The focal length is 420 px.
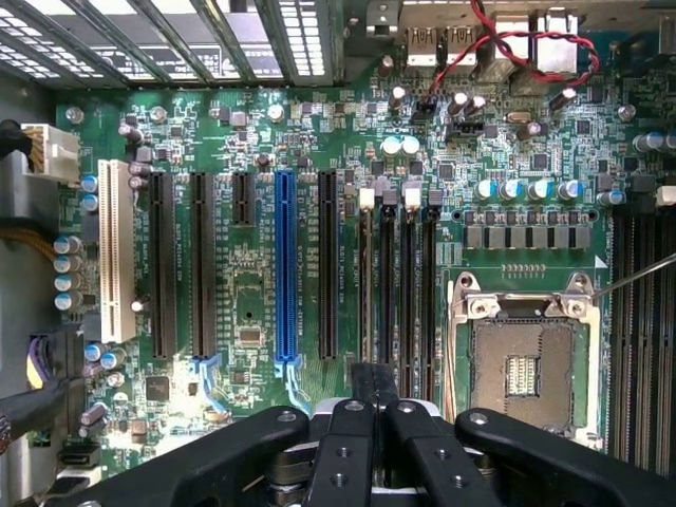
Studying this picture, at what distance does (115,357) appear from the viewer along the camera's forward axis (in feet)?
0.654

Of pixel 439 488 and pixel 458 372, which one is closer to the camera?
pixel 439 488

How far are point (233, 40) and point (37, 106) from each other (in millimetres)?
111

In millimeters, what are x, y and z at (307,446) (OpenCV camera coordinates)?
(-7, 45, 99)

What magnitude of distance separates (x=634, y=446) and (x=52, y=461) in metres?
0.288

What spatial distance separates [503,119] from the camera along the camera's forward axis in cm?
20.0

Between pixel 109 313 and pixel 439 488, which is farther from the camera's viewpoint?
pixel 109 313

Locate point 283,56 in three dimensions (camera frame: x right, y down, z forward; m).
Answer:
(-0.022, -0.083, 0.169)

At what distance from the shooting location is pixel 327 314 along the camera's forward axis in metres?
0.200

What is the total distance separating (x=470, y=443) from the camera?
98mm

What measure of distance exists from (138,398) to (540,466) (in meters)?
0.189

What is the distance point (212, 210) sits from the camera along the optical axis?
0.663 feet

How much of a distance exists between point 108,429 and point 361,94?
0.687ft

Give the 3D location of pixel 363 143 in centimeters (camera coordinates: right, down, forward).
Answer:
(1.3, -5.6, 20.2)

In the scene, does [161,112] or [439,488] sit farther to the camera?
[161,112]

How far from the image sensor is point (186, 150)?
0.203 metres

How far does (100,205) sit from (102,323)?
0.055 metres

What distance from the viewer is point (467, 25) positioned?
18.0 centimetres

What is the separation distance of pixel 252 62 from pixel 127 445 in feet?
0.661

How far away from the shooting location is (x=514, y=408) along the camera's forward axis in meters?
0.204

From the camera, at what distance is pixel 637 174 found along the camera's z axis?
0.658ft
